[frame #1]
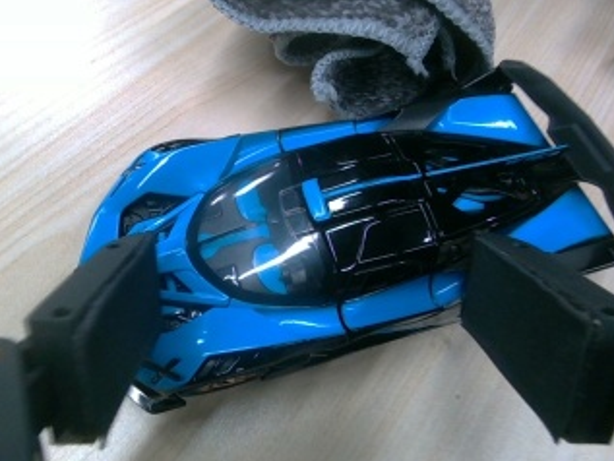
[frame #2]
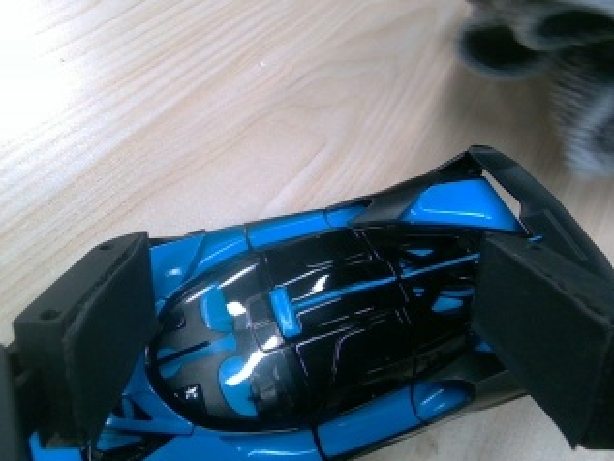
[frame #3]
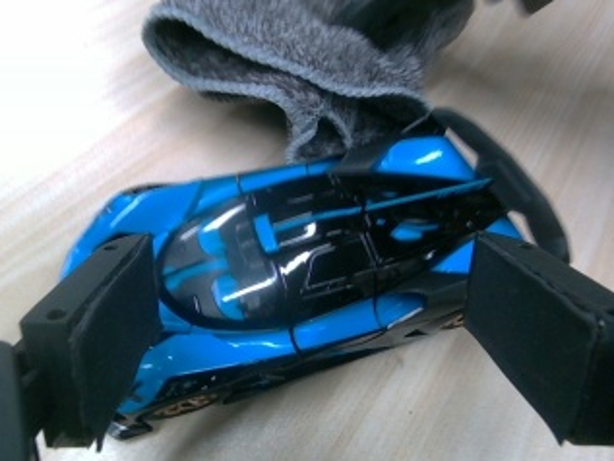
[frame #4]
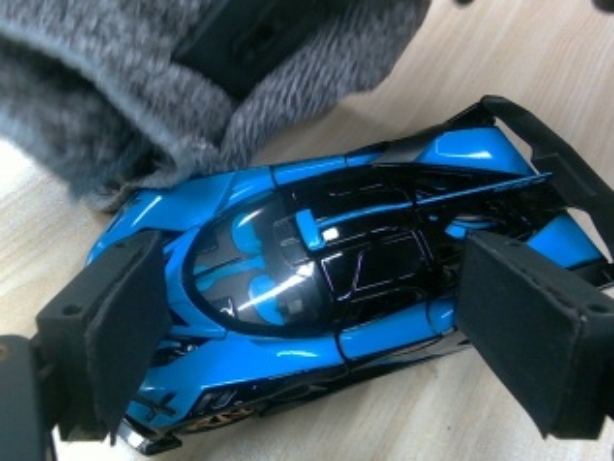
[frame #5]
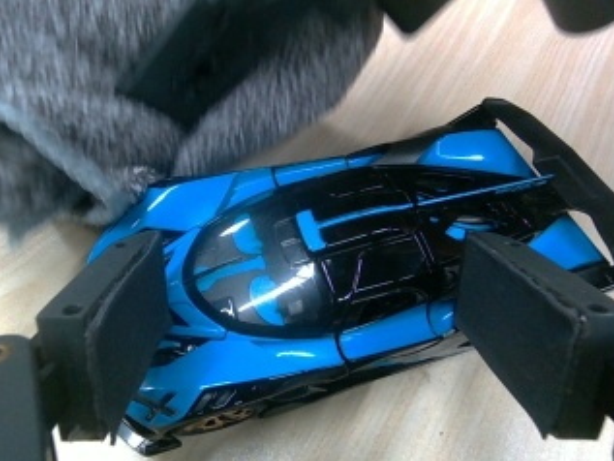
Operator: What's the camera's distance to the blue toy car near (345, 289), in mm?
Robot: About 101 mm
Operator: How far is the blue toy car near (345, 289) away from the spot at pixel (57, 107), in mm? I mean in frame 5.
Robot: About 85 mm
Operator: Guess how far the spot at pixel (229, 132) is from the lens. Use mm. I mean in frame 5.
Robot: About 121 mm
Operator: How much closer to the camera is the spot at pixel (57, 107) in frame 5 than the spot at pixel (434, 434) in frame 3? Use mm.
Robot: 30 mm
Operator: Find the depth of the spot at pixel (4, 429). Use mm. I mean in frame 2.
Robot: About 46 mm
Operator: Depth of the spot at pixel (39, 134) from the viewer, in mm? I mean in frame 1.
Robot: About 142 mm
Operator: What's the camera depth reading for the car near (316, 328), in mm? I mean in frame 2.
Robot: About 99 mm
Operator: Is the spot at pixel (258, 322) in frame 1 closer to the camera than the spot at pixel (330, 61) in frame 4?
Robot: Yes
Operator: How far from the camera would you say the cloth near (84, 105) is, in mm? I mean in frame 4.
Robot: About 99 mm
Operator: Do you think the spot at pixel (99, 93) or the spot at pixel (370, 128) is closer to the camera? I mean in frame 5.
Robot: The spot at pixel (99, 93)
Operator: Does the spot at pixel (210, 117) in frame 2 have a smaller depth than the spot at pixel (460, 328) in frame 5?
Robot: No
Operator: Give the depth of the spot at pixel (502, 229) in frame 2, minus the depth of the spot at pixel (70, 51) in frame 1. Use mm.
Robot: -32 mm
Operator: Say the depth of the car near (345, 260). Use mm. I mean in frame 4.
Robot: About 102 mm
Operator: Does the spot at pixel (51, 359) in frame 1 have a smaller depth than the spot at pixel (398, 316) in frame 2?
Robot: Yes
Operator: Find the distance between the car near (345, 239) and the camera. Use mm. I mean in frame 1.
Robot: About 106 mm
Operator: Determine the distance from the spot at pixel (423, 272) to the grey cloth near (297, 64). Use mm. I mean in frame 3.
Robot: About 89 mm
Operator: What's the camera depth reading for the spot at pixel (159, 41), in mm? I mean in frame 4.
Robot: About 110 mm
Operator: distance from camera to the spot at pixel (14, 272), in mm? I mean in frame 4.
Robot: About 122 mm
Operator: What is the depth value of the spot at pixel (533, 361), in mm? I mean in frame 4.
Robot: About 72 mm
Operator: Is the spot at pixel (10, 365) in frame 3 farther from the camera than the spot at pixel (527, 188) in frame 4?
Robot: No
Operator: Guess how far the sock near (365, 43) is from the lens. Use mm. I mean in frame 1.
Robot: About 146 mm
